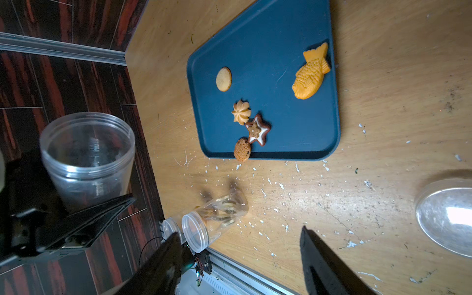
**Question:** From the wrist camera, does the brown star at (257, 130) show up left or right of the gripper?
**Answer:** right

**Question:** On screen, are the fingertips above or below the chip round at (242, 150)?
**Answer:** below

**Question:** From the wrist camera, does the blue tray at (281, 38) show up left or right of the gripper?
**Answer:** right

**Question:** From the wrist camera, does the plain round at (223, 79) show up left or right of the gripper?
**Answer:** left

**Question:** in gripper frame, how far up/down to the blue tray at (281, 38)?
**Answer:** up by 4.4 inches

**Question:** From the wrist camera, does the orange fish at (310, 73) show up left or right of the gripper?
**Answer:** right

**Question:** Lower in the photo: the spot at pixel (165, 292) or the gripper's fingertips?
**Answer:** the spot at pixel (165, 292)

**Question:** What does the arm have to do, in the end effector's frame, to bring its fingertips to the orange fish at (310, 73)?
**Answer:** right by 3.4 inches, then up by 2.8 inches, then forward by 6.3 inches

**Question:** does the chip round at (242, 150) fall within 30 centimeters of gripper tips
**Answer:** yes

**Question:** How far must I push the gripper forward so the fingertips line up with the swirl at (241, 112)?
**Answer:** 9.0 inches

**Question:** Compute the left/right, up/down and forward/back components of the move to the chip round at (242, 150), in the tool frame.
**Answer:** right by 0.1 inches, then down by 2.2 inches, then forward by 8.3 inches

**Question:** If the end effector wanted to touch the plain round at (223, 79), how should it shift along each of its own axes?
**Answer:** left by 1.3 inches, then up by 2.1 inches, then forward by 10.9 inches

